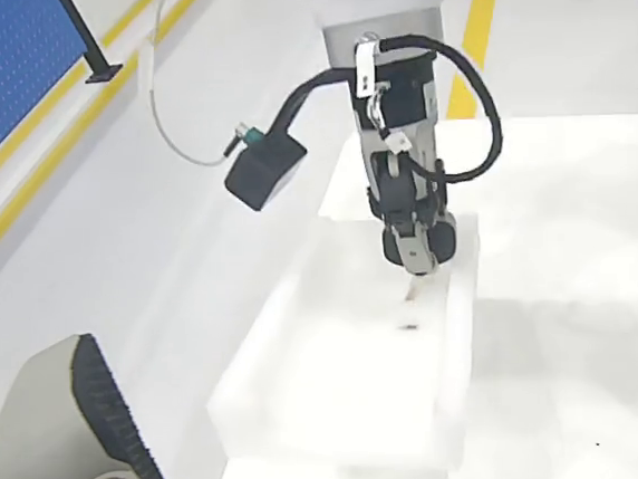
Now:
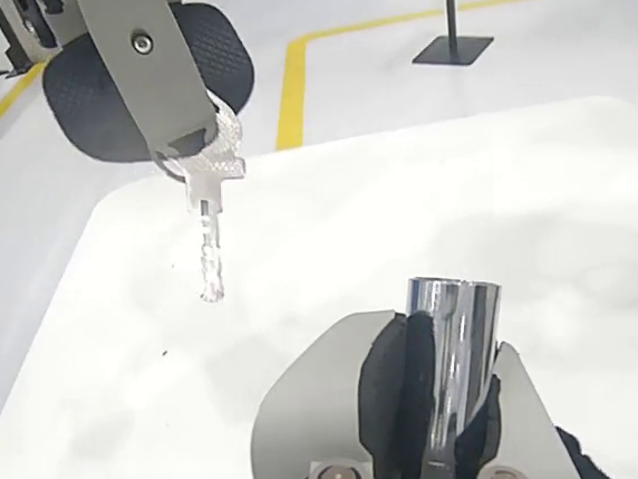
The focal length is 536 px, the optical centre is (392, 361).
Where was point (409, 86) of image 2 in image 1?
[605, 19]
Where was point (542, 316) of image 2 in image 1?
out of view
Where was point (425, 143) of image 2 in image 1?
[634, 135]
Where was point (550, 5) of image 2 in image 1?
out of view
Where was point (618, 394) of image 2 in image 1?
out of view
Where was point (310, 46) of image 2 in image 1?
out of view
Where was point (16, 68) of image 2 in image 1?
out of view
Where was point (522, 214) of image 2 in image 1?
out of view
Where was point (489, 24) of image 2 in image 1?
out of view
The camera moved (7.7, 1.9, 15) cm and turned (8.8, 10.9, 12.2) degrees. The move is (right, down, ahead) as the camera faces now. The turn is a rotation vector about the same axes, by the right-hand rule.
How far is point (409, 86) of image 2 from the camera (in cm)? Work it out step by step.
In image 1: (605, 19)
Lens distortion: too large to triangulate
Estimated depth ~ 220.3 cm
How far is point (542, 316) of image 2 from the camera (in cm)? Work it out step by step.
In image 1: out of view, so can't triangulate
Estimated depth ~ 38.6 cm
